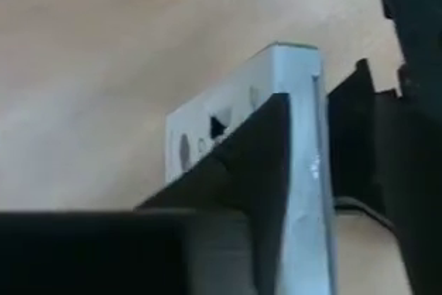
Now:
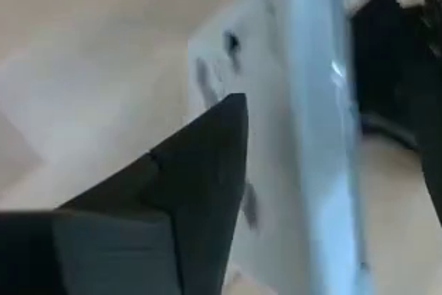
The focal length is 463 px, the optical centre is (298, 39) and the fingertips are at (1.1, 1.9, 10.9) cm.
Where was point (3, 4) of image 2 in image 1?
out of view
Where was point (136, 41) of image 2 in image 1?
[117, 113]
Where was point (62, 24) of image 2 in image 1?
[45, 95]
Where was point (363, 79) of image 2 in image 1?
[338, 164]
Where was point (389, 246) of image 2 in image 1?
out of view
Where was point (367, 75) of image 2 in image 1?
[342, 161]
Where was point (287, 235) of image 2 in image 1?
out of view
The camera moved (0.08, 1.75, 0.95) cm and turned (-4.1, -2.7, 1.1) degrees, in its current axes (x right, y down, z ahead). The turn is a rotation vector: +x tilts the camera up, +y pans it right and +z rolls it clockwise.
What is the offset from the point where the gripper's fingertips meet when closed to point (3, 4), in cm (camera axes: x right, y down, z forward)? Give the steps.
Same point in image 1: out of view, so can't triangulate
Depth by eye ≈ 18.3 cm
Right of the camera = (x - centre x) * depth / focal length = (3 - 298) * 18.3 / 463 = -11.7 cm
Down from the camera = (y - centre y) * depth / focal length = (4 - 39) * 18.3 / 463 = -1.4 cm
Offset = (right, down, depth) - fingertips = (-11.7, -1.4, 18.3) - (1.1, 1.9, 10.9) = (-12.8, -3.3, 7.4) cm
Between the fingers? no
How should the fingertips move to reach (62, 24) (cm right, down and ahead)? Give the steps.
Same point in image 1: (45, 95)
Lens distortion: small
Corrected for the turn = (45, 95) rotated by (4.1, 2.7, -1.1) degrees = (75, 65)
Parallax in y = 65 - 24 = 41 px
Pixels from centre = 65 - 39 = 26 px
Depth = (focal length * move down - pixels from centre * move ahead) / parallax = (463 * 1.75 - 26 * 0.95) / 41 = (810.25 - 24.7) / 41 = 785.55 / 41 = 19.2 cm
Right of the camera = (x - centre x) * depth / focal length = (62 - 298) * 19.2 / 463 = -9.8 cm
Down from the camera = (y - centre y) * depth / focal length = (24 - 39) * 19.2 / 463 = -0.6 cm
Offset = (right, down, depth) - fingertips = (-9.8, -0.6, 19.2) - (1.1, 1.9, 10.9) = (-10.9, -2.5, 8.3) cm
Between the fingers? no
